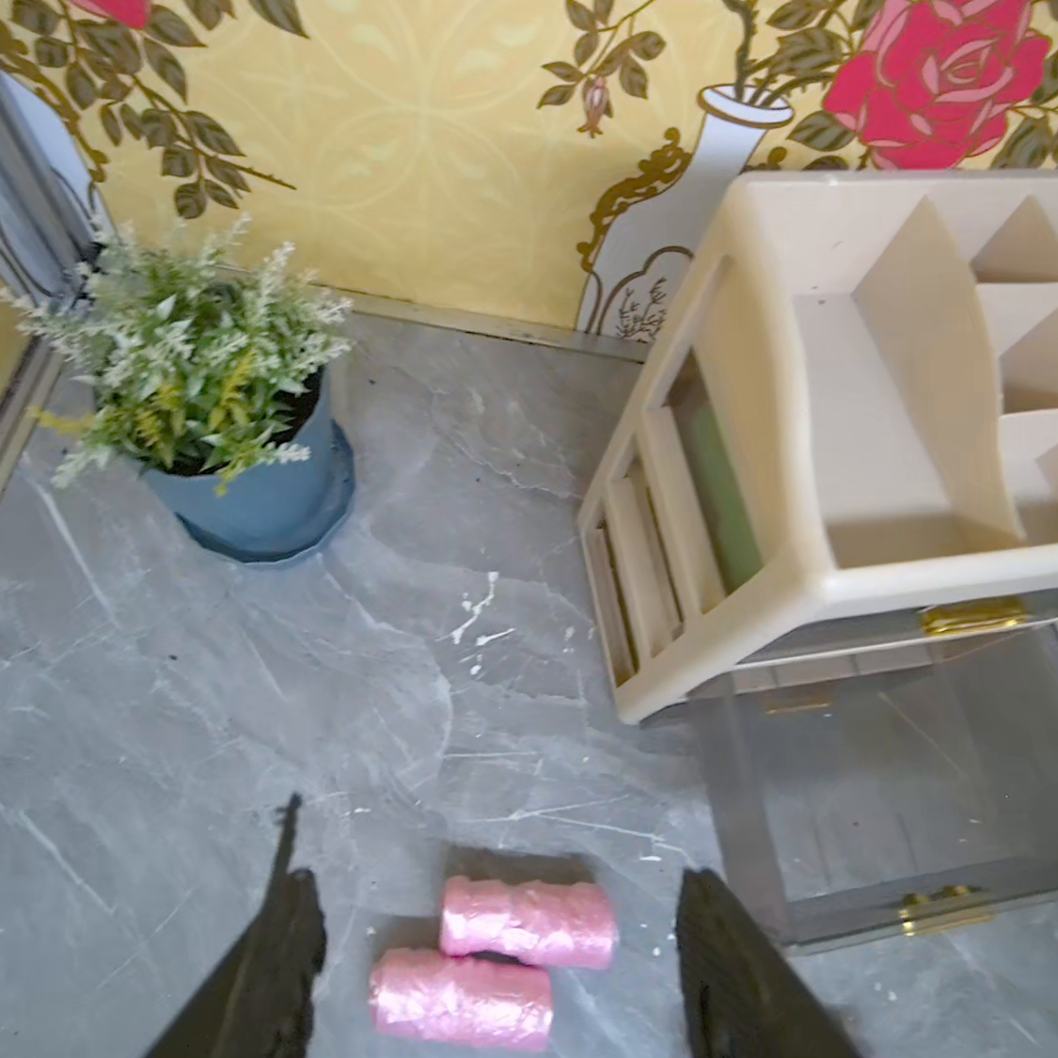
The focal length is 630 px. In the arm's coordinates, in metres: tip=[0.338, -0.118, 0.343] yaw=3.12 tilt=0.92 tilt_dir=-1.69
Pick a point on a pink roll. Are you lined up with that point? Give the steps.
Pink roll: at (439, 997)
Where the gripper would land, going straight down: (424, 880)
Error right in the image ≈ 0.009 m
Error up in the image ≈ -0.053 m
Image right, in the arm's axes = (cos(yaw), sin(yaw)) = (cos(3.12), sin(3.12)) = (-1.000, 0.022)
Image up, in the arm's axes = (-sin(yaw), cos(yaw)) = (-0.022, -1.000)
Move = error right · image right + error up · image up = 0.009 · (-1.000, 0.022) + (-0.053) · (-0.022, -1.000) = (-0.008, 0.053) m
Goal = tip + move = (0.338, -0.118) + (-0.008, 0.053) = (0.330, -0.065) m
Distance to move = √((-0.008)² + 0.053²) = 0.054 m
Lined up (within 0.02 m)? 0.054 ≥ 0.02, so no
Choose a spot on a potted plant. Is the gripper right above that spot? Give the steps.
Potted plant: at (200, 346)
Where the gripper would land, going straight down: (424, 880)
Error right in the image ≈ -0.127 m
Error up in the image ≈ 0.228 m
Image right, in the arm's axes = (cos(yaw), sin(yaw)) = (cos(3.12), sin(3.12)) = (-1.000, 0.022)
Image up, in the arm's axes = (-sin(yaw), cos(yaw)) = (-0.022, -1.000)
Move = error right · image right + error up · image up = -0.127 · (-1.000, 0.022) + 0.228 · (-0.022, -1.000) = (0.122, -0.231) m
Goal = tip + move = (0.338, -0.118) + (0.122, -0.231) = (0.460, -0.349) m
Distance to move = √(0.122² + (-0.231)²) = 0.261 m
Lined up (within 0.02 m)? 0.261 ≥ 0.02, so no
